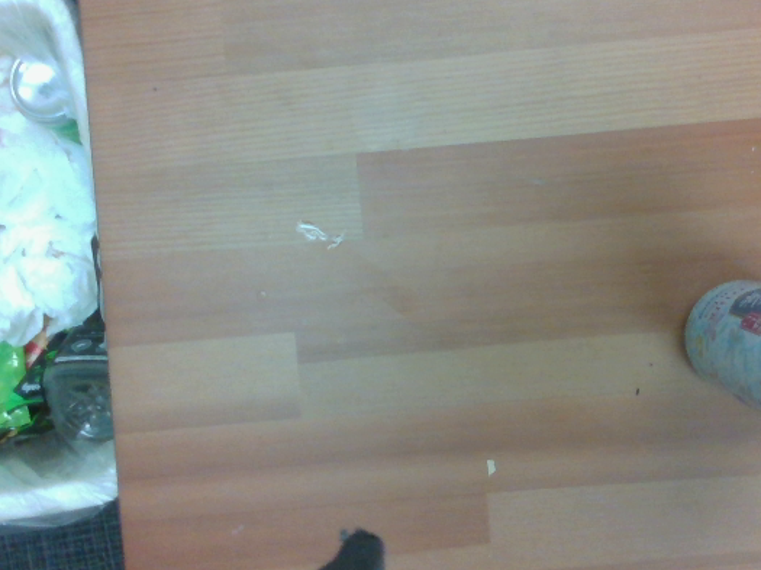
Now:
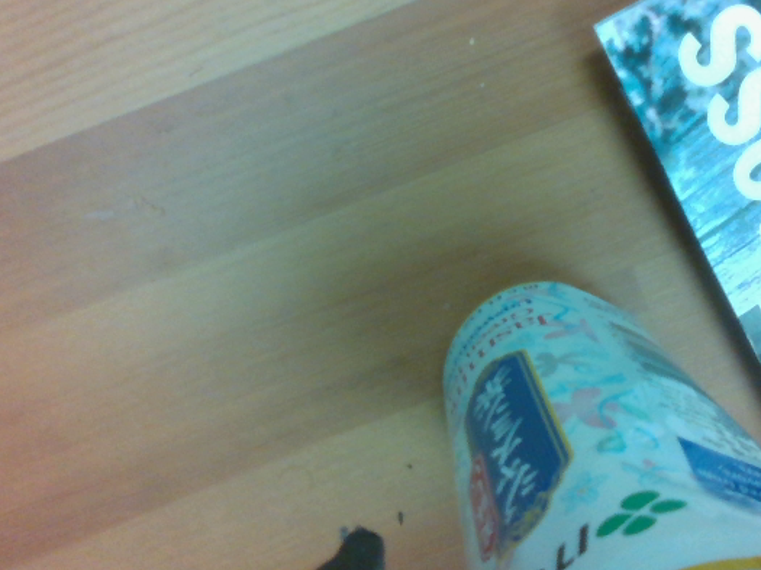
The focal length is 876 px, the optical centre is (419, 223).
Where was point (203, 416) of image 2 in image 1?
[550, 301]
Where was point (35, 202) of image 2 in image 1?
[505, 165]
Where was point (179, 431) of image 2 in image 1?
[535, 305]
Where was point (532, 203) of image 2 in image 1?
[760, 242]
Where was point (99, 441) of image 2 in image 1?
[493, 297]
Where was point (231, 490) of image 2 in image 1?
[552, 346]
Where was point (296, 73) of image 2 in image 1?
[656, 139]
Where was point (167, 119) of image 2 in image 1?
[584, 143]
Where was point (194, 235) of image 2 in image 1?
[577, 205]
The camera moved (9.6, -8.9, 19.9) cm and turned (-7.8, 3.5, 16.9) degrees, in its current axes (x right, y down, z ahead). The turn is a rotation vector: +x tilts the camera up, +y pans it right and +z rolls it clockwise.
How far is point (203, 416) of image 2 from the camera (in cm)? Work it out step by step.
Match in image 1: (550, 301)
Lens distortion: small
Without the rotation = (550, 301) rotated by (7.8, -3.5, -16.9) degrees = (496, 150)
Parallax in x = 496 − 203 = 293 px
Pixels from centre = 496 − 419 = 77 px
Depth = (focal length × move right − pixels from centre × move ahead) ÷ parallax = (876 × 9.6 − 77 × 19.9) ÷ 293 = (8409.6 − 1532.3) ÷ 293 = 6877.3 ÷ 293 = 23.5 cm
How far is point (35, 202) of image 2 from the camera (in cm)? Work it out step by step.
Match in image 1: (505, 165)
Lens distortion: small
Without the rotation = (505, 165) rotated by (7.8, -3.5, -16.9) degrees = (415, 30)
Parallax in x = 415 − 35 = 380 px
Pixels from centre = 415 − 419 = -4 px
Depth = (focal length × move right − pixels from centre × move ahead) ÷ parallax = (876 × 9.6 − (-4) × 19.9) ÷ 380 = (8409.6 − (-79.6)) ÷ 380 = 8489.2 ÷ 380 = 22.3 cm
